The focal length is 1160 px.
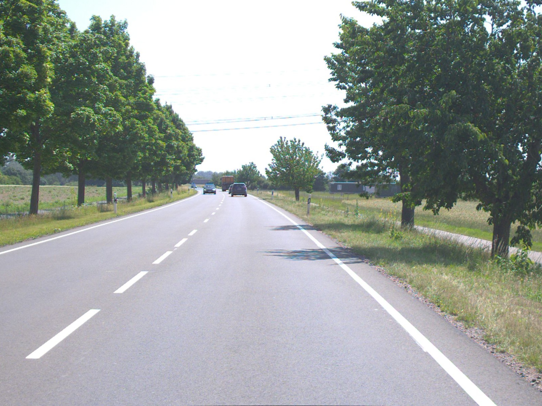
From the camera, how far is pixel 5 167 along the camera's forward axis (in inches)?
1432

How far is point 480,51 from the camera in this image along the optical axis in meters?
25.6

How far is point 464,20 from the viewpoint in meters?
25.7

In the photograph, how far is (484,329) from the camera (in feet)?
40.6

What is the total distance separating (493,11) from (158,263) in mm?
9774

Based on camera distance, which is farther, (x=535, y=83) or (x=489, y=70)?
(x=535, y=83)

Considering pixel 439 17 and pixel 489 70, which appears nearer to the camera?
pixel 489 70

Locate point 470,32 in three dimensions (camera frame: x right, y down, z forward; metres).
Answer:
(4.59, -3.90, 26.62)

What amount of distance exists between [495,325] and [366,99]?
94.0 feet

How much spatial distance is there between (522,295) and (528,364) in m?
7.09

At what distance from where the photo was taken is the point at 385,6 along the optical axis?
27.1m

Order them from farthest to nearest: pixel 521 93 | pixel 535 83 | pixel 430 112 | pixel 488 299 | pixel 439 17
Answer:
1. pixel 535 83
2. pixel 439 17
3. pixel 521 93
4. pixel 430 112
5. pixel 488 299

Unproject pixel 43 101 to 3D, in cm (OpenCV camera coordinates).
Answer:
(-674, -300, 3447)

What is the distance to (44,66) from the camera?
3401 cm

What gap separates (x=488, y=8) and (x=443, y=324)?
14917 mm

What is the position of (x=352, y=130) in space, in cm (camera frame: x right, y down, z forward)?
(311, -277, 4450)

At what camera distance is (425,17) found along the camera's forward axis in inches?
1040

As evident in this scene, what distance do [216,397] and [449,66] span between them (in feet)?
60.5

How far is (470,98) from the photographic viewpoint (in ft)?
86.0

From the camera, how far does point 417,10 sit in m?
28.5

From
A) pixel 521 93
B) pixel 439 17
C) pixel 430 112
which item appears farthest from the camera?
pixel 439 17

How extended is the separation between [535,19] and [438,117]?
365cm

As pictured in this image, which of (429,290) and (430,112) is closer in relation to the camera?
(429,290)
